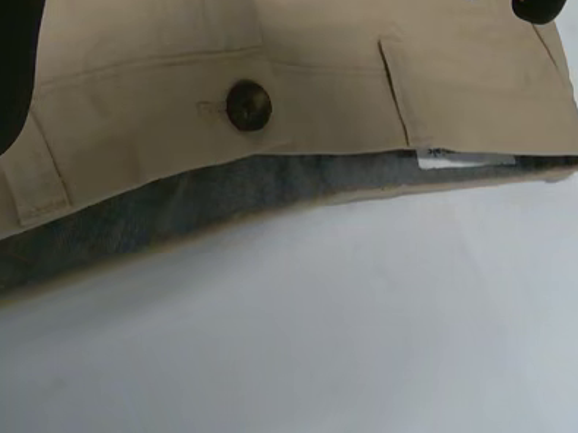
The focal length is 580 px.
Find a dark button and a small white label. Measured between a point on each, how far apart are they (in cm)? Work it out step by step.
Dark button: at (246, 103), depth ≈ 20.4 cm
Small white label: at (432, 158), depth ≈ 27.0 cm
Gap across the image ≈ 8.3 cm
Depth gap = 27.0 - 20.4 = 6.6 cm
Distance = sqrt(gap across the image^2 + depth gap^2) = sqrt(8.3^2 + 6.6^2) = 10.6 cm
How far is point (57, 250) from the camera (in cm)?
16.5
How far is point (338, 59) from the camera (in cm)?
24.9
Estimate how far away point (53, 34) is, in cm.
17.7
